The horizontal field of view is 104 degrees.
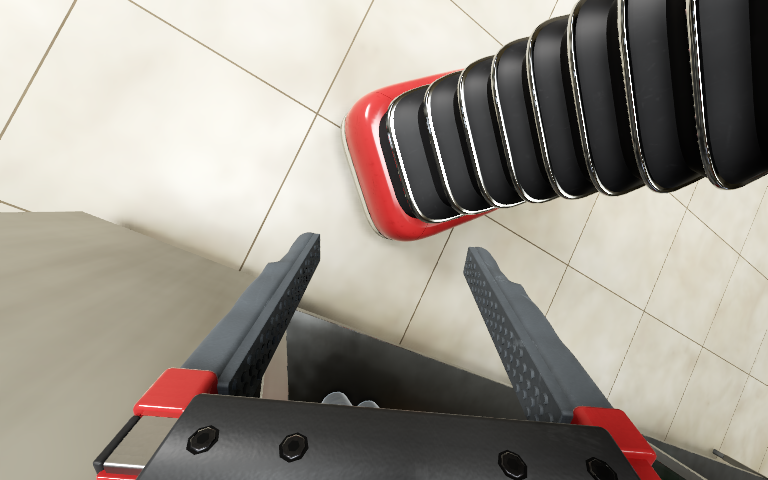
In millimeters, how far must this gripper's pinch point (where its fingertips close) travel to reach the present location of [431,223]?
670

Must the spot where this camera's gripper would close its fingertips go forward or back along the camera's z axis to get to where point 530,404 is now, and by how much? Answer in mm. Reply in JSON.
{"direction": "back", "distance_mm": 81}

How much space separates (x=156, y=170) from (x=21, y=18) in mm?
428

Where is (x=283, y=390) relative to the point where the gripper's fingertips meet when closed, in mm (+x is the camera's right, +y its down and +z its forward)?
(-135, 187, 219)

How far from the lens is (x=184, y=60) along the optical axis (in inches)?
32.70

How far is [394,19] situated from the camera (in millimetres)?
1005

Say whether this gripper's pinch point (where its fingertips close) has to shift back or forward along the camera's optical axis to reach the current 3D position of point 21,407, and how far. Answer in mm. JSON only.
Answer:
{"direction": "forward", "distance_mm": 40}

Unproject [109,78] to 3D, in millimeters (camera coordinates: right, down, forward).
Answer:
(-716, -421, 783)

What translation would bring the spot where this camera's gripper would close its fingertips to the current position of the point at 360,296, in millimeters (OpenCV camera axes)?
(-88, 193, 895)

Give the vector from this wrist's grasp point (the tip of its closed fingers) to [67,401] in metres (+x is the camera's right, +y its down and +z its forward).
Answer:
(-0.245, 0.115, 0.060)

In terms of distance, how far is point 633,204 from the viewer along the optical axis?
1.47m

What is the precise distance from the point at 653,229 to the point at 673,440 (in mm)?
1308

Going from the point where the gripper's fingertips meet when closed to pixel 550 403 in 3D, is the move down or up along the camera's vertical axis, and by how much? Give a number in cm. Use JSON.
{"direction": "down", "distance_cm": 3.5}

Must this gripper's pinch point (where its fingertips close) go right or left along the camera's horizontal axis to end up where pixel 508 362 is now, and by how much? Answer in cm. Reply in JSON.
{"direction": "right", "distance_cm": 3.8}

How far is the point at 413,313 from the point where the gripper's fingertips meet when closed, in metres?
1.01

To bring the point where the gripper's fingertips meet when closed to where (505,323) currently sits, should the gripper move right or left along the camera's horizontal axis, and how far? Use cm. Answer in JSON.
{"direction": "right", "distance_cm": 3.9}

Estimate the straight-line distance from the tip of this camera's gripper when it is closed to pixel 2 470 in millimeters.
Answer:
253

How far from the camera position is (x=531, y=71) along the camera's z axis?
0.54m

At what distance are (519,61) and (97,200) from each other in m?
1.07

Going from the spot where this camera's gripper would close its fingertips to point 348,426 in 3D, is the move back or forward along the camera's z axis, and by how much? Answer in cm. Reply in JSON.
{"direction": "back", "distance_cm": 11.4}
